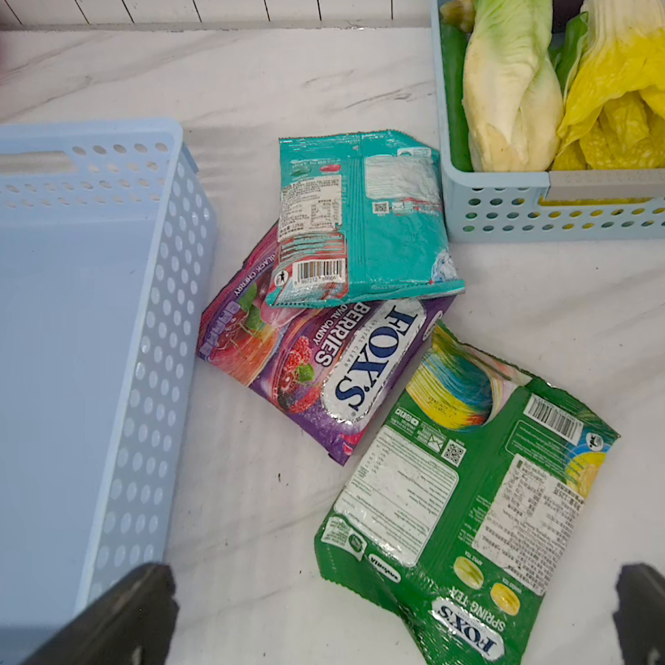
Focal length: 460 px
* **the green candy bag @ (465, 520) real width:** 12.8 centimetres
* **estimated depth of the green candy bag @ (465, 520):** 27.2 centimetres
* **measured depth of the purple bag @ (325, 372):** 30.6 centimetres
